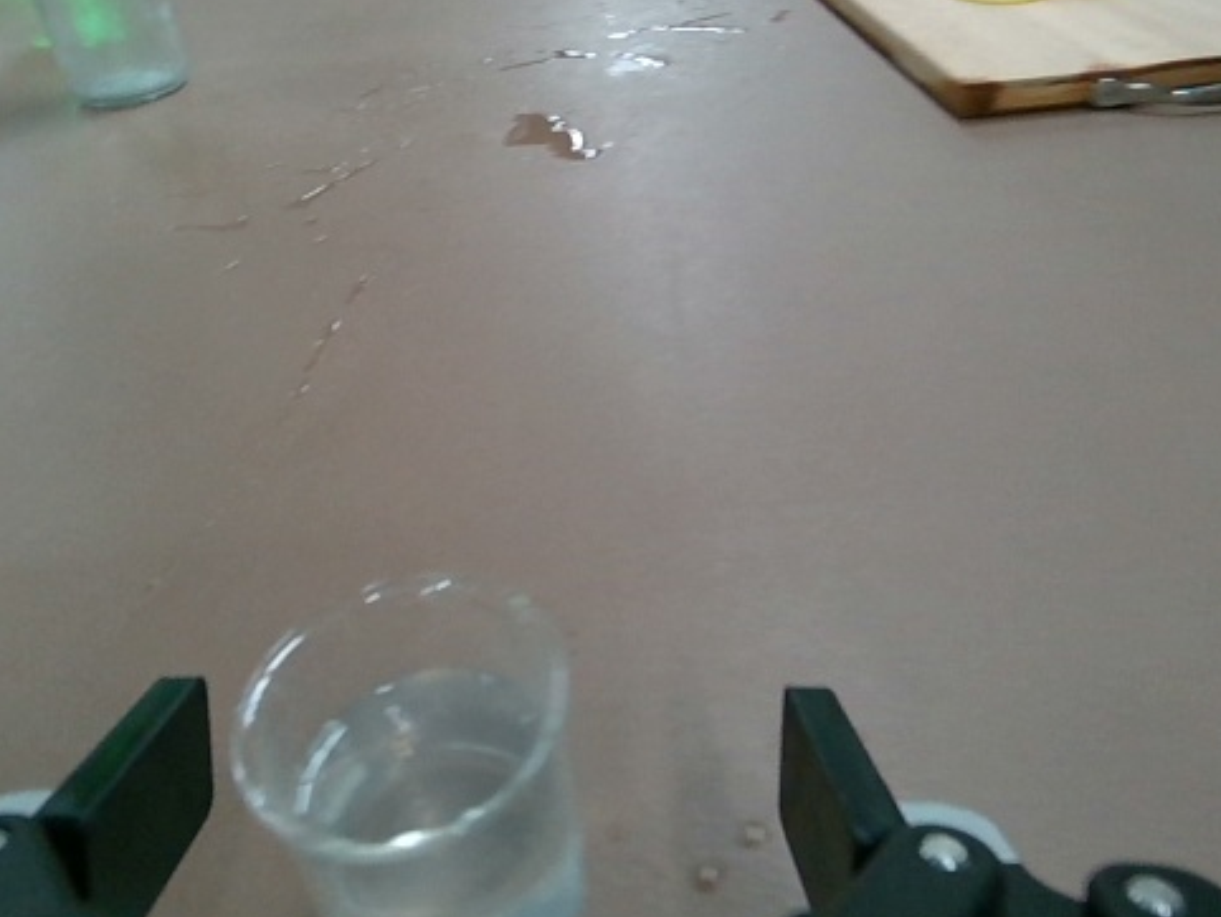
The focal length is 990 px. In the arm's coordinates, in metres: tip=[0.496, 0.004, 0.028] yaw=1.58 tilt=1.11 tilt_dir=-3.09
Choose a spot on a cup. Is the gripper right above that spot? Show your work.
Cup: pixel (416, 776)
Where the gripper would land: (512, 749)
Error right in the image ≈ -0.022 m
Error up in the image ≈ 0.008 m (measured parallel to the ground, though from here the point appears below the landing spot)
Image right, in the arm's axes = (cos(yaw), sin(yaw)) = (cos(1.58), sin(1.58)) = (-0.009, 1.000)
Image up, in the arm's axes = (-sin(yaw), cos(yaw)) = (-1.000, -0.009)
Move = error right × image right + error up × image up = -0.022 × (-0.009, 1.000) + 0.008 × (-1.000, -0.009) = (-0.008, -0.022) m
Target = tip + move = (0.496, 0.004) + (-0.008, -0.022) = (0.488, -0.018) m
Distance to move = √((-0.008)² + (-0.022)²) = 0.023 m
Lined up (within 0.02 m)? 0.023 ≥ 0.02, so no
